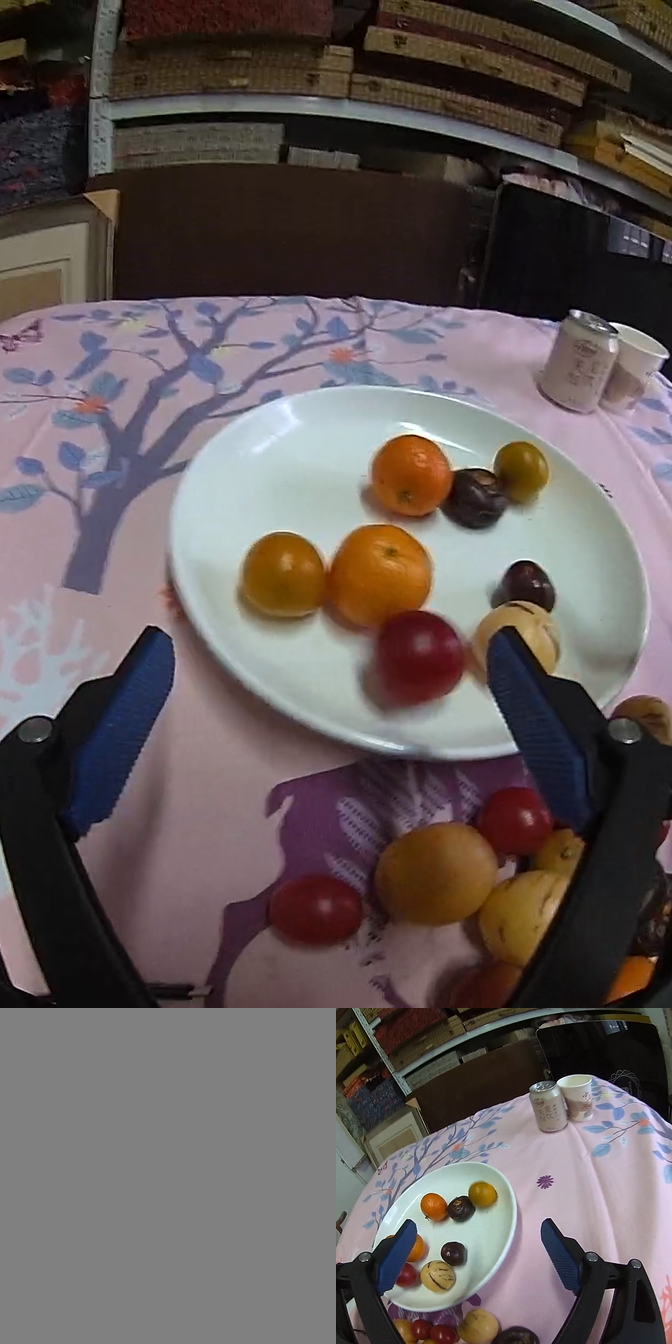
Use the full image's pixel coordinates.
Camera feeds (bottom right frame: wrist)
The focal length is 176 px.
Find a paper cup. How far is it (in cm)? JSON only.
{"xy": [577, 1099], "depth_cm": 26.8}
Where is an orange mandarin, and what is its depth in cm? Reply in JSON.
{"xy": [434, 1206], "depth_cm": 25.2}
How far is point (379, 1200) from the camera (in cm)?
43.3
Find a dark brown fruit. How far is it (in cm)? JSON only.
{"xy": [461, 1208], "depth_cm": 24.4}
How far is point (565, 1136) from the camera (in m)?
0.295
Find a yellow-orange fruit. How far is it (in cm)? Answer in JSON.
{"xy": [482, 1193], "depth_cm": 23.6}
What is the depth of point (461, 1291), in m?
0.166
